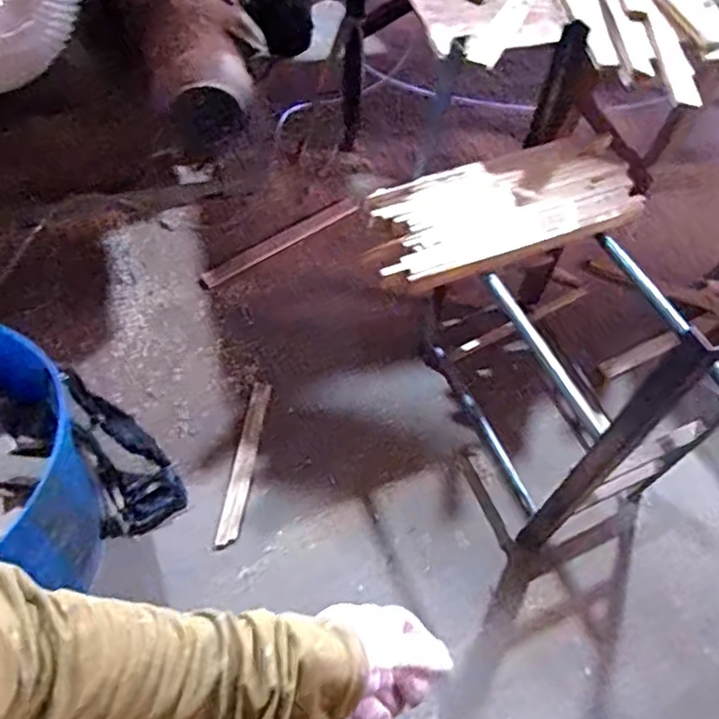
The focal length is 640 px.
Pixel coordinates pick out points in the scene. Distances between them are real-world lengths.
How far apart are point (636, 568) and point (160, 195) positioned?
1.478m

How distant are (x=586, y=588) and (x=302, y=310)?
0.882 metres

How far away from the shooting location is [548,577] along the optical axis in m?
1.369

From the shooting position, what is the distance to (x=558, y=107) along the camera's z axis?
1.215 metres

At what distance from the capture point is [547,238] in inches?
46.64

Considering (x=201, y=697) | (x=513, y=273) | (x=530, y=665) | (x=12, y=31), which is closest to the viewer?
(x=201, y=697)

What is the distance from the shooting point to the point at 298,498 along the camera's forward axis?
142.0 cm

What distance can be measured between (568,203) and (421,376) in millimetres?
546

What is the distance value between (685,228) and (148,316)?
62.98 inches

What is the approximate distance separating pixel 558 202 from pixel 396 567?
2.604 feet

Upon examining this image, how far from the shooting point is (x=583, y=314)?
1.558 metres

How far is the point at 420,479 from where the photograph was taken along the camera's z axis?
1.474m

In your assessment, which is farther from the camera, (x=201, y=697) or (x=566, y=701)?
(x=566, y=701)

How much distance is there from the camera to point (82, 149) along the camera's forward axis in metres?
1.606

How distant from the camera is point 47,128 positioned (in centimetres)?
154.9

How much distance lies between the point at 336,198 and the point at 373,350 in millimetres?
562

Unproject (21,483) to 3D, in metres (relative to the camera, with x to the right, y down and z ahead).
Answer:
(-0.574, 0.202, 1.132)

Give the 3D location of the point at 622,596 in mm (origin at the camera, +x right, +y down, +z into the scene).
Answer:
(530, 465, 1370)

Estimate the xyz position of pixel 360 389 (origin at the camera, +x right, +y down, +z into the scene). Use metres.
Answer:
(0.003, 0.062, 1.545)

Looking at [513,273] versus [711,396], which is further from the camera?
[513,273]

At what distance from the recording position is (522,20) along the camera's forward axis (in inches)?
44.96

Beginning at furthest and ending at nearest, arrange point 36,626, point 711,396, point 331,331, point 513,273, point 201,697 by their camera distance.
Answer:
1. point 331,331
2. point 513,273
3. point 711,396
4. point 201,697
5. point 36,626
